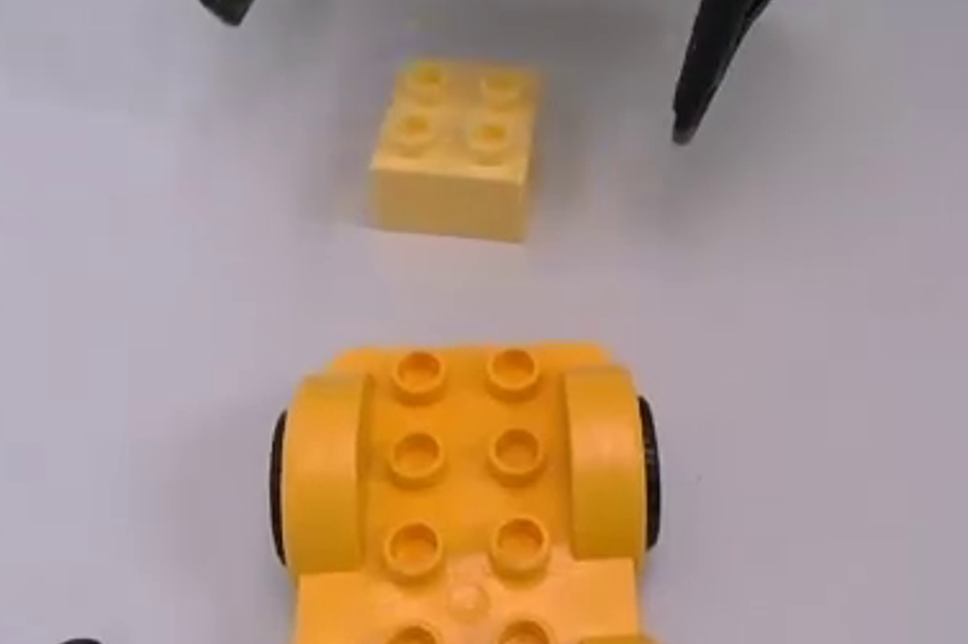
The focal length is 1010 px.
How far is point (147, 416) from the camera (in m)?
0.187
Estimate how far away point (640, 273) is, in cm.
21.7
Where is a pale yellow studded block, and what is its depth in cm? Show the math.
Pixel: (458, 137)
Edge pixels: (378, 141), (529, 156)
Size in the image = √((529 - 378)² + (156 - 141)²) = 152 px
Real size ≈ 3.2 cm
Depth = focal length · real size / size in the image = 1010 · 3.2 / 152 = 21.3 cm
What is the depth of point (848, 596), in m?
0.176
